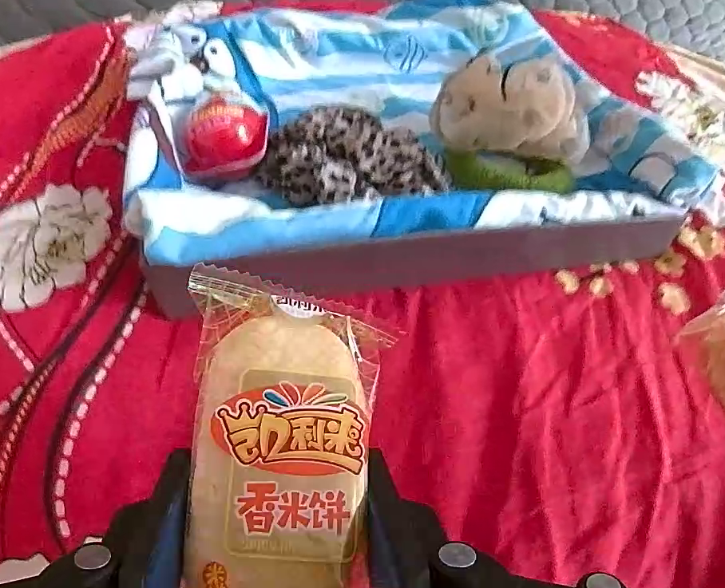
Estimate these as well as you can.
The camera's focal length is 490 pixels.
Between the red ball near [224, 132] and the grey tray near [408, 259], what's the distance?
0.117 metres

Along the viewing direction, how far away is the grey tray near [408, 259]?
Estimated at 0.221 metres.

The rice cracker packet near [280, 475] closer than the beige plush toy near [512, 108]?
yes

